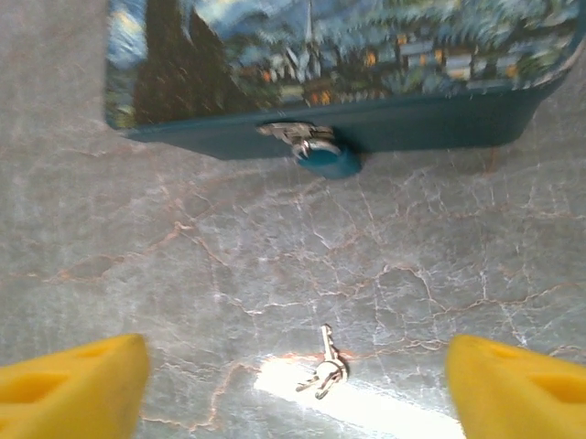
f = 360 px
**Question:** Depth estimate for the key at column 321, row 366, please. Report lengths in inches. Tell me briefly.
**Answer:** About 7.4 inches from the camera.

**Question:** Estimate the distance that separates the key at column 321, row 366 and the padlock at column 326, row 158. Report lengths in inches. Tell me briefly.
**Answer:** Best guess: 4.3 inches.

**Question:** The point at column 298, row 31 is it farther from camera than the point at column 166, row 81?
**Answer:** No

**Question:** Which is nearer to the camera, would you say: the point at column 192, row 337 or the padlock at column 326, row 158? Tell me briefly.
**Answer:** The padlock at column 326, row 158 is closer.

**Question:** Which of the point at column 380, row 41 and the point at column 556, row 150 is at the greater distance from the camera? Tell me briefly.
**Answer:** The point at column 556, row 150 is the farther one.

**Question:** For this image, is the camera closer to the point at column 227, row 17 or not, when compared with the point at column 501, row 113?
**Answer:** No

